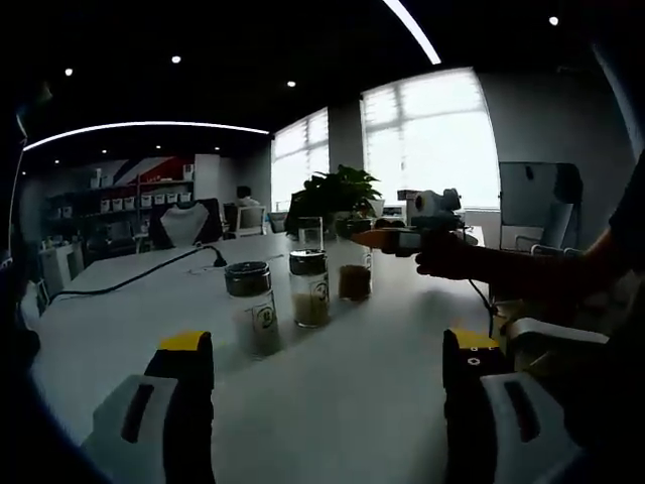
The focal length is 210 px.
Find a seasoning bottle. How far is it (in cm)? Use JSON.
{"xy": [307, 262], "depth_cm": 22.9}
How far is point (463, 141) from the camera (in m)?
1.801
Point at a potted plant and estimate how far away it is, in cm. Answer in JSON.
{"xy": [337, 197], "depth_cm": 100.3}
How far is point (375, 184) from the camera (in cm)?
266.7
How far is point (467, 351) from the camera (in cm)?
7.3
